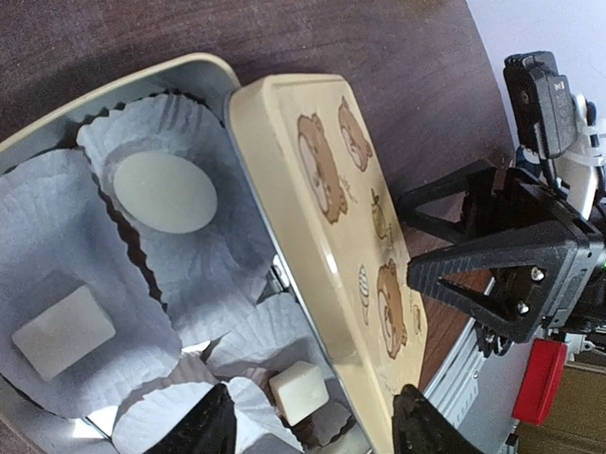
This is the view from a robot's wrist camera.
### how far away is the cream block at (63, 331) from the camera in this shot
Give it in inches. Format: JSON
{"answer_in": 3.3}

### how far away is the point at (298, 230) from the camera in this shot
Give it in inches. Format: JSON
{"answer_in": 3.6}

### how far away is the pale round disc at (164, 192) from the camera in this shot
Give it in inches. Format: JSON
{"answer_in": 4.1}

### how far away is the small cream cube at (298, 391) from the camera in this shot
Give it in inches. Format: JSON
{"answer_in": 5.8}

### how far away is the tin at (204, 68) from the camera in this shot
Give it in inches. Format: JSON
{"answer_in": 3.5}

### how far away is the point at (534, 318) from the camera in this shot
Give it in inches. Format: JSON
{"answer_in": 5.1}

